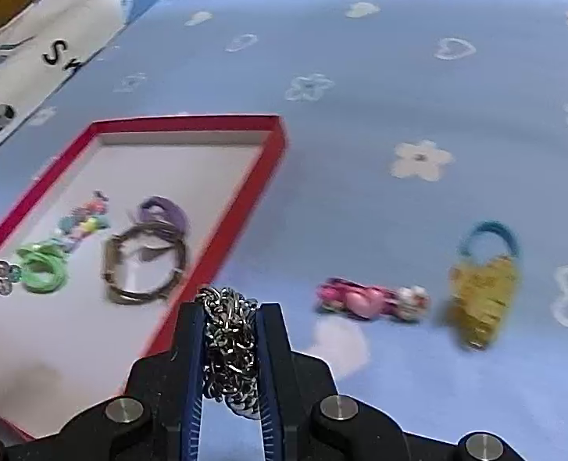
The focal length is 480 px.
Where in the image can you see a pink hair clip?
(370,298)

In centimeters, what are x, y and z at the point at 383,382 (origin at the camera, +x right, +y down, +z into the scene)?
(5.0, 7.5, 22.6)

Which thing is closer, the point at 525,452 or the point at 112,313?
the point at 525,452

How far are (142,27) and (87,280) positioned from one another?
1.641ft

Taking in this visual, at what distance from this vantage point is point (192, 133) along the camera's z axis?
0.412 metres

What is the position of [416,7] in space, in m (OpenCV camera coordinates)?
(0.149, -0.237, 0.469)

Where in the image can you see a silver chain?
[230, 347]

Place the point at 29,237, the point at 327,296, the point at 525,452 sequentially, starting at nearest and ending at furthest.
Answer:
the point at 525,452 < the point at 327,296 < the point at 29,237

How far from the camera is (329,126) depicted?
37.9cm

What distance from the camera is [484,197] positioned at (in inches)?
11.24

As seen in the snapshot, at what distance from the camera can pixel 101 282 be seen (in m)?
0.329

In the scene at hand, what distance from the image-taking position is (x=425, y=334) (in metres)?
0.238

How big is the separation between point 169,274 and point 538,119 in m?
0.287

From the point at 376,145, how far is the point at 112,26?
56.1 centimetres

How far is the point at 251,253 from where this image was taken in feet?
1.023

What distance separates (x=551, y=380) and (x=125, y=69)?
58.6cm

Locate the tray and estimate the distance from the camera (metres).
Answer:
(191, 123), 0.408 metres

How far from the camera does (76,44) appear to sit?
0.659 metres

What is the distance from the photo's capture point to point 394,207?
0.996 feet

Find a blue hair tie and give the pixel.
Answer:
(487, 281)

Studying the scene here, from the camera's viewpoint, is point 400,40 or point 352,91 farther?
point 400,40
